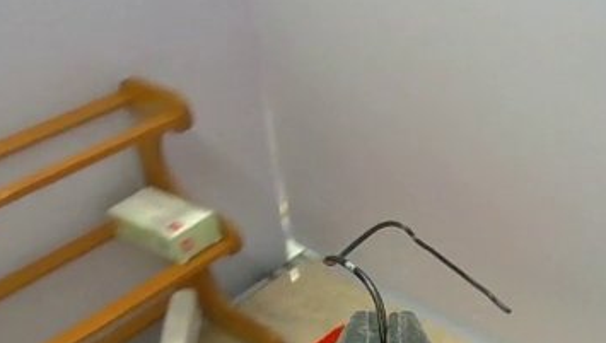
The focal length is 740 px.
- Which has the lower depth value, pixel (81, 21) or pixel (132, 321)? Answer in a sentence.
- Looking at pixel (81, 21) and pixel (132, 321), what sits nearer the lens is pixel (81, 21).
- Camera distance of pixel (506, 168)? Tell me briefly.
- The distance between the lens and pixel (506, 168) is 27.5 inches.
- depth check: pixel (142, 31) vs pixel (23, 188), which is farther
Answer in a sentence.
- Between pixel (142, 31) and pixel (23, 188), the object deeper in the scene is pixel (142, 31).
- Depth reading at pixel (299, 260)? Answer in a sentence.
- The distance from the camera to pixel (299, 260) comes out to 40.0 inches.
